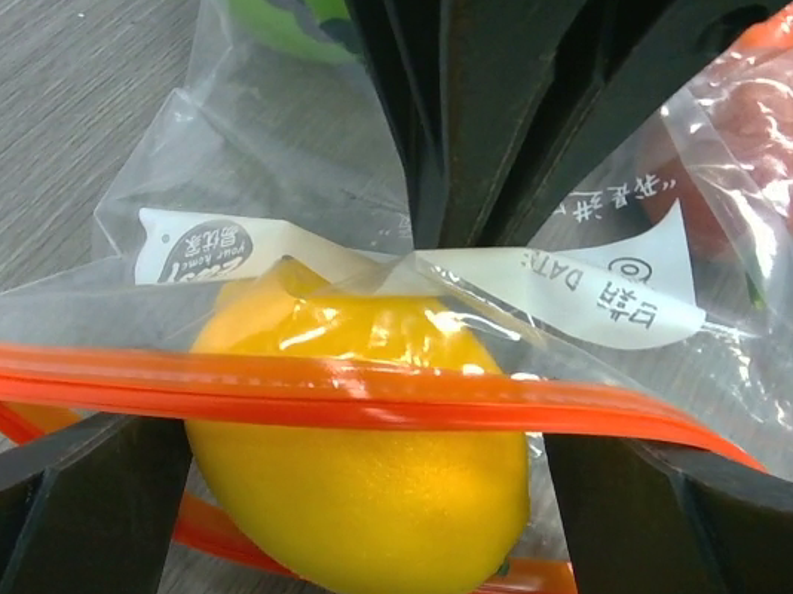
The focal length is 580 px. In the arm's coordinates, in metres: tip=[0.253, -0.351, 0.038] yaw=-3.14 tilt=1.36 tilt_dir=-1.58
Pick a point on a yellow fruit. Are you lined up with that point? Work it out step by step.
Yellow fruit: at (382, 516)
Going straight down, the gripper lands at: (368, 387)
Gap right in the picture ≈ 0.002 m
Gap up in the picture ≈ -0.037 m
Picture right, in the arm's axes = (cos(yaw), sin(yaw)) = (cos(-3.14), sin(-3.14)) = (-1.000, -0.002)
Picture up, in the arm's axes = (-sin(yaw), cos(yaw)) = (0.002, -1.000)
Move = gap right × picture right + gap up × picture up = 0.002 × (-1.000, -0.002) + (-0.037) × (0.002, -1.000) = (-0.002, 0.037) m
Target = tip + move = (0.253, -0.351) + (-0.002, 0.037) = (0.251, -0.314) m
Distance to move = √((-0.002)² + 0.037²) = 0.037 m
Lined up (within 0.02 m)? 0.037 ≥ 0.02, so no
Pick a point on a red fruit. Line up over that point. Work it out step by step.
Red fruit: at (778, 107)
Going straight down, the gripper lands at: (368, 387)
Gap right in the picture ≈ 0.119 m
Gap up in the picture ≈ 0.081 m
Picture right, in the arm's axes = (cos(yaw), sin(yaw)) = (cos(-3.14), sin(-3.14)) = (-1.000, -0.002)
Picture up, in the arm's axes = (-sin(yaw), cos(yaw)) = (0.002, -1.000)
Move = gap right × picture right + gap up × picture up = 0.119 × (-1.000, -0.002) + 0.081 × (0.002, -1.000) = (-0.119, -0.081) m
Target = tip + move = (0.253, -0.351) + (-0.119, -0.081) = (0.134, -0.432) m
Distance to move = √((-0.119)² + (-0.081)²) = 0.144 m
Already lined up (within 0.02 m)? 0.144 ≥ 0.02, so no
